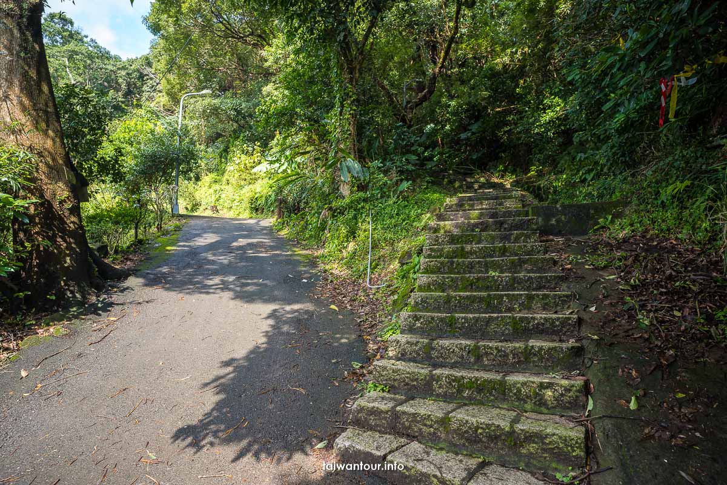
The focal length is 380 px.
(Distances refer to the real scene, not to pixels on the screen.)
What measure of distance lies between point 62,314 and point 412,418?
4.79m

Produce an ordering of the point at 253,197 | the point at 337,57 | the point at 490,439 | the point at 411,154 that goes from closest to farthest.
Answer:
the point at 490,439, the point at 337,57, the point at 411,154, the point at 253,197

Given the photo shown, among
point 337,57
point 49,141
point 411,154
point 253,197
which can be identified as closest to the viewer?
point 49,141

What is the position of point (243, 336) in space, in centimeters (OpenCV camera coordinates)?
(-149, 117, 473)

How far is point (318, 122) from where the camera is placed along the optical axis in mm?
10086

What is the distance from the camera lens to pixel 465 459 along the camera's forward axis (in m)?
2.50

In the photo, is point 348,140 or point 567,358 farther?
point 348,140

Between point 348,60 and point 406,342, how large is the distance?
668 cm

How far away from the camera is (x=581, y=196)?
6324mm

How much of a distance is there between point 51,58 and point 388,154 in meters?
38.9

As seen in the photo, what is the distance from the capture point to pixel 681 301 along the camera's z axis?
2912mm

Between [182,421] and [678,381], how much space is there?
3.59 metres

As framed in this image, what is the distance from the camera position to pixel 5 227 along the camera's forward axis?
4.48 m

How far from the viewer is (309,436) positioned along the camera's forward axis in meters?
2.96

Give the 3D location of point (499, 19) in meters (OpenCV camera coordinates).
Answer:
(3.62, -5.95, 10.15)

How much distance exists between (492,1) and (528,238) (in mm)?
8652

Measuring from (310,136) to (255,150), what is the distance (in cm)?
1245

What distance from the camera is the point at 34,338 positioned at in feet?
14.5

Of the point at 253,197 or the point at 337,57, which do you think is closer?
the point at 337,57

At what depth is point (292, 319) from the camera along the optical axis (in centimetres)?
525

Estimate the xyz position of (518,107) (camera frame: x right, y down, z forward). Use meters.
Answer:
(3.94, -3.44, 9.69)

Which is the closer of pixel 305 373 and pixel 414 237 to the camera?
pixel 305 373

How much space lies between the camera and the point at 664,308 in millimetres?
2904
